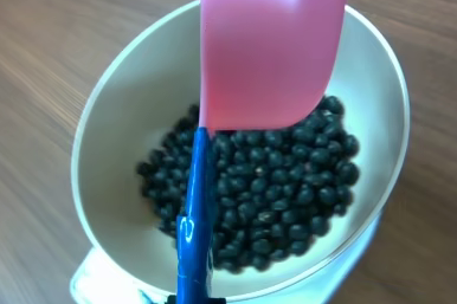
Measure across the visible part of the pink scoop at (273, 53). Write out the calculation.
Real span ≈ 3.9 cm
Endpoints: (201, 53), (335, 53)
Span in the image = 335 − 201 = 134 px
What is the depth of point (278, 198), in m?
0.208
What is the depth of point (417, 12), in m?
0.273
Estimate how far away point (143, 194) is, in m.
0.251
